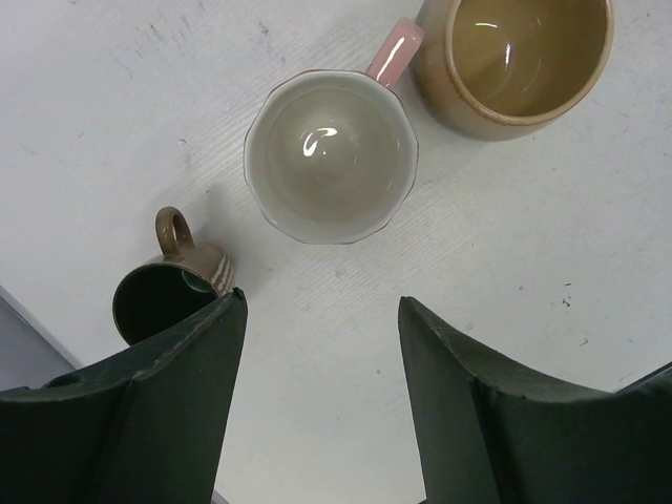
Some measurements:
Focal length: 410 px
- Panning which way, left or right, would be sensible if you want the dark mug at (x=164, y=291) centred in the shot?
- Left.
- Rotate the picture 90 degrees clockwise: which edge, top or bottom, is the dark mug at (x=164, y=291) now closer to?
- Top.
